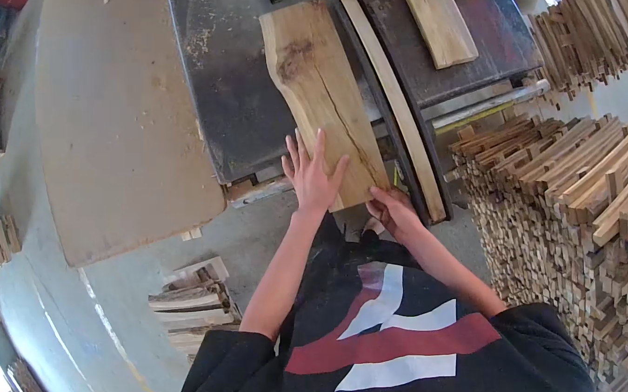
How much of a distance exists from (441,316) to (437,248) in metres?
0.20

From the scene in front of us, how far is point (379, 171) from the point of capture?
576 mm

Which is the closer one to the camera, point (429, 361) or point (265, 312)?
point (429, 361)

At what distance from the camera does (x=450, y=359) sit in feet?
0.76

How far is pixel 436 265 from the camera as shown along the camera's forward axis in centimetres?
47.5

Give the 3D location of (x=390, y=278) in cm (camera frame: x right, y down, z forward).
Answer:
(11.8, 13.1, 42.6)

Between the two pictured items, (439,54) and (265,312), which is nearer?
(265,312)

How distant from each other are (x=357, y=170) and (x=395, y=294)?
0.27 m

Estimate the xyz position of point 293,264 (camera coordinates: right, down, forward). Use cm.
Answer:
(-3.7, 12.6, 51.7)

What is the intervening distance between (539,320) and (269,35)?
0.73 metres

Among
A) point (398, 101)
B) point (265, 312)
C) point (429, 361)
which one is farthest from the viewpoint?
point (398, 101)

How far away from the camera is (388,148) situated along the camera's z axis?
594 mm

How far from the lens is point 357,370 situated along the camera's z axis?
0.24 meters

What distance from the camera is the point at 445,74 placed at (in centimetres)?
56.2

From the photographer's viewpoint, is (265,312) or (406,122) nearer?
(265,312)

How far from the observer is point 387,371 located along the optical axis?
230mm

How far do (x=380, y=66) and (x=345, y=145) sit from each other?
17.7 centimetres

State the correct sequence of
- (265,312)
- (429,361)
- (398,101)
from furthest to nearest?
(398,101) > (265,312) > (429,361)

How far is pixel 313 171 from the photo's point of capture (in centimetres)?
56.5

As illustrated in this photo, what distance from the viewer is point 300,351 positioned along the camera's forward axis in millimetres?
304

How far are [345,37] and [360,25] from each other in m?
0.04

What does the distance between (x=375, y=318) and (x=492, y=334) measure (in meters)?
0.15

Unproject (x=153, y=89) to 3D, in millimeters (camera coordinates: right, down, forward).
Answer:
(-433, -276, 643)
